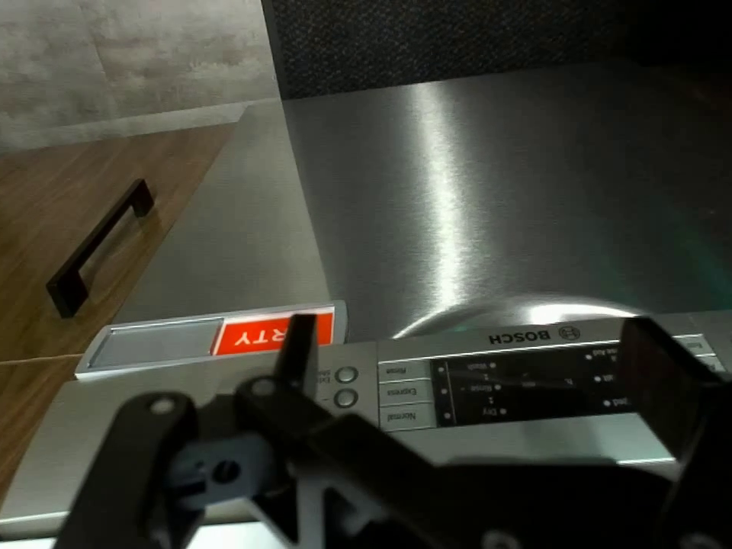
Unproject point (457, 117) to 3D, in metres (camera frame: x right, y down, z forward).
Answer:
(0.120, -0.206, 0.734)

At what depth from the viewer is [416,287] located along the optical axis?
40.5 centimetres

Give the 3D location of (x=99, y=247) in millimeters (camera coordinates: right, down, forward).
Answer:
(-275, -28, 575)

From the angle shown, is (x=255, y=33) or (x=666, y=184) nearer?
(x=666, y=184)

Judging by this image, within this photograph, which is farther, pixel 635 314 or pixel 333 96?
pixel 333 96

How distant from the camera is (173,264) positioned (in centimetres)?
47.6

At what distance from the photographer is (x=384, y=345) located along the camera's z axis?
1.090ft

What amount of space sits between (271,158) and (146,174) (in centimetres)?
19.1

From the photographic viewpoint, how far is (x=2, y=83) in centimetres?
96.1

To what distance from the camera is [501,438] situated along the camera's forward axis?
0.277 m

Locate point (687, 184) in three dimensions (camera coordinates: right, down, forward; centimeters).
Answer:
(27.9, -7.8, 49.0)

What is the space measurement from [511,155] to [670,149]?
153 mm

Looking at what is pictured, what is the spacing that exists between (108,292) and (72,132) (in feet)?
2.138

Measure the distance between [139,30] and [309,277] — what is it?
0.711m

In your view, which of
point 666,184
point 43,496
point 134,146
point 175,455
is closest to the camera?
point 175,455

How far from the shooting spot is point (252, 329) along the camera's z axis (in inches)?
14.90

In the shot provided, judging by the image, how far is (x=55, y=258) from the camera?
0.569 metres

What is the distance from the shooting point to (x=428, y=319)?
37.2cm

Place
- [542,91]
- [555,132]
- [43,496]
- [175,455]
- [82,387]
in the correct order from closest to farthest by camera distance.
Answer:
[175,455] < [43,496] < [82,387] < [555,132] < [542,91]

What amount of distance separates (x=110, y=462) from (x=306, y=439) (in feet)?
0.105

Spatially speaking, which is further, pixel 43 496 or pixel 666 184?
pixel 666 184

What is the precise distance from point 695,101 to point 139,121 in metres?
0.865

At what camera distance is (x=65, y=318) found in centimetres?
46.8
